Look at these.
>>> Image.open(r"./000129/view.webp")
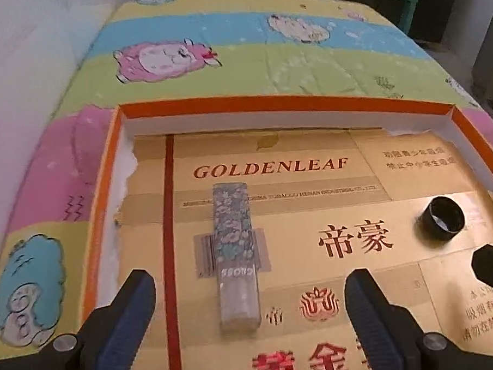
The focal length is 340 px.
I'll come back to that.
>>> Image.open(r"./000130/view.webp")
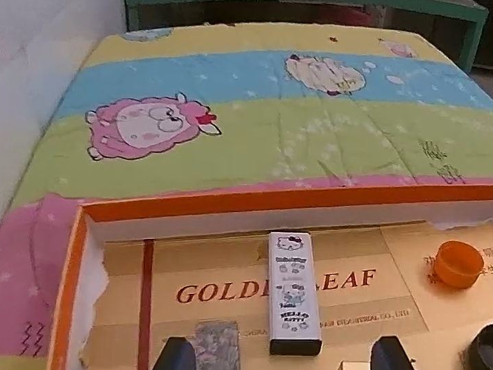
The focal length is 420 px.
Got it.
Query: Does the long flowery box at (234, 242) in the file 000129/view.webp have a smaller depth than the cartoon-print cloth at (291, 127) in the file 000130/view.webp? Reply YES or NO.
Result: YES
